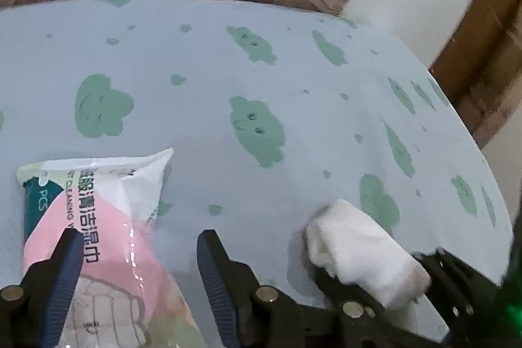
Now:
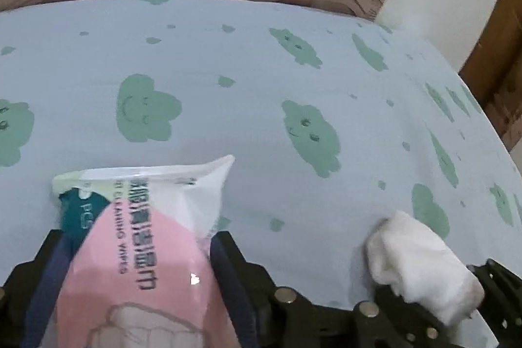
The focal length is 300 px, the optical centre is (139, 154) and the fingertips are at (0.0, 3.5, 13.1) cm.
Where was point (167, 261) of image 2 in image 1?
[108, 238]
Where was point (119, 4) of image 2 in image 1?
[83, 6]
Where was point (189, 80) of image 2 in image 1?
[143, 79]
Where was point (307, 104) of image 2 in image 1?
[255, 100]
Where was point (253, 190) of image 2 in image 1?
[195, 179]
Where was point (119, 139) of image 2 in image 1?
[76, 135]
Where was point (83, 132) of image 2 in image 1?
[45, 129]
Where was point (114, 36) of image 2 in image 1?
[77, 38]
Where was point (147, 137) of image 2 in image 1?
[101, 132]
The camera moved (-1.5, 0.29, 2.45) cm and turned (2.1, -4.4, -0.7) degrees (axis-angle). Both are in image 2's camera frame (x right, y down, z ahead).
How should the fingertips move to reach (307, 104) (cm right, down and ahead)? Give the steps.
In image 1: (255, 100)
Lens distortion: too large to triangulate
Estimated depth ≈ 21.2 cm
Right of the camera ≈ 13.6 cm
Down from the camera ≈ -4.0 cm
From the fingertips = (right, down, depth) − fingertips = (13.6, -4.0, 21.2) − (0.0, 3.5, 13.1) = (13.6, -7.5, 8.1) cm
Between the fingers? no
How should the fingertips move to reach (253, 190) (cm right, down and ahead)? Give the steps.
In image 1: (195, 179)
Lens distortion: too large to triangulate
Estimated depth ≈ 16.5 cm
Right of the camera ≈ 6.6 cm
Down from the camera ≈ 2.1 cm
From the fingertips = (right, down, depth) − fingertips = (6.6, 2.1, 16.5) − (0.0, 3.5, 13.1) = (6.6, -1.4, 3.4) cm
Between the fingers? no
